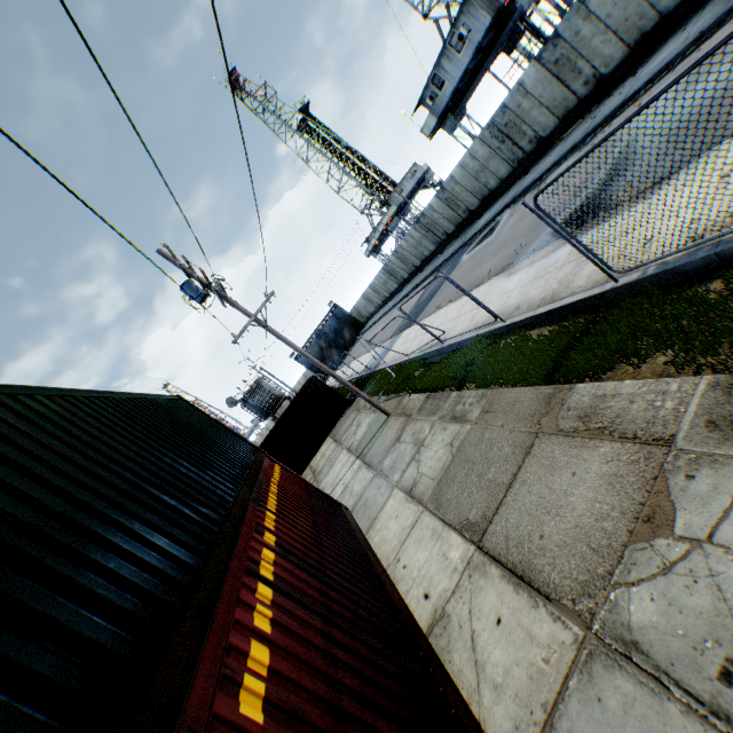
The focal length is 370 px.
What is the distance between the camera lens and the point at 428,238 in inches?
1248

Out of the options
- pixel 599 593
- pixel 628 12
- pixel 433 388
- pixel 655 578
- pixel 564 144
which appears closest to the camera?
pixel 655 578

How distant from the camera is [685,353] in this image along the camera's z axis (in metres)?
4.48

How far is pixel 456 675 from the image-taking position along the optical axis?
428cm

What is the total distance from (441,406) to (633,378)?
5209 mm

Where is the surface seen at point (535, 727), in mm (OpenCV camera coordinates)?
(1499, 3206, 3252)

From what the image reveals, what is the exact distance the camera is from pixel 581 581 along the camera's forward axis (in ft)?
12.2

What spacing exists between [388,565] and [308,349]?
2009 inches

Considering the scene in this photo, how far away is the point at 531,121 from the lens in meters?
18.5

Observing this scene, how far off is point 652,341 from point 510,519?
3.15 metres

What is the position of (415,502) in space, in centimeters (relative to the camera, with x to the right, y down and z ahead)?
(103, 288, 777)

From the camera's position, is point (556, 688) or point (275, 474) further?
point (275, 474)

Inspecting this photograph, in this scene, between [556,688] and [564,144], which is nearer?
[556,688]

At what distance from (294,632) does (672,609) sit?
312 centimetres

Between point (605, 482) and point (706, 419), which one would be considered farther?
point (605, 482)

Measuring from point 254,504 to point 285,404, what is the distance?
4734 cm

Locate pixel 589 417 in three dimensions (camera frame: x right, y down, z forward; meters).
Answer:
(3.05, 0.70, 5.01)

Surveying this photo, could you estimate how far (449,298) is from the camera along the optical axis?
1852 centimetres

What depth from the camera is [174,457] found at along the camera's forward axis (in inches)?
209

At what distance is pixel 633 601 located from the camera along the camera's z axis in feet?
10.5

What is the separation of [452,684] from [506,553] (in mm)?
1575

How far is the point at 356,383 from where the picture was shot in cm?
2748

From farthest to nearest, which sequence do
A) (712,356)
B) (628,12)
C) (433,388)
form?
(628,12) > (433,388) > (712,356)
